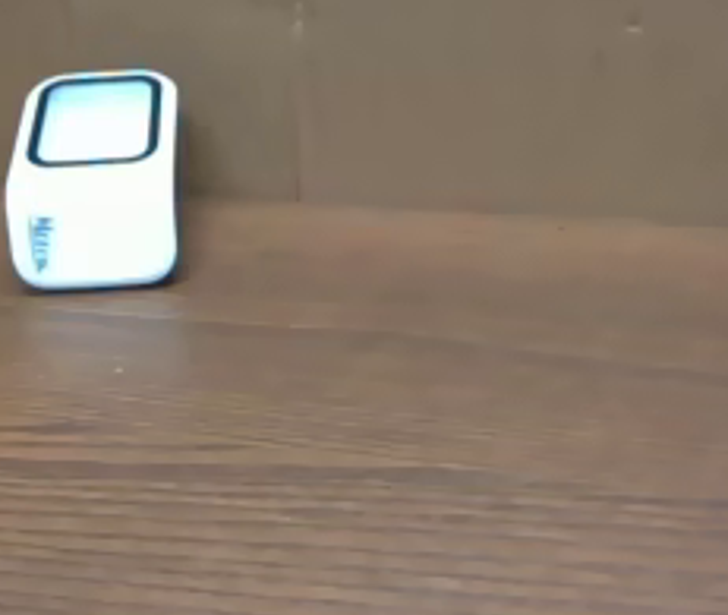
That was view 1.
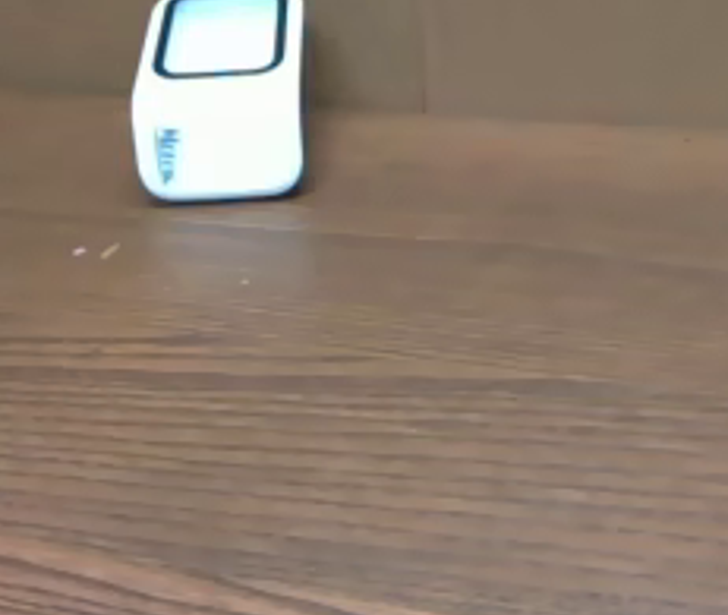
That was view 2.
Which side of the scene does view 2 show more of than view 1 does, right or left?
Left.

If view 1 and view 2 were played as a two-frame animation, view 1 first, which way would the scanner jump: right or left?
Right.

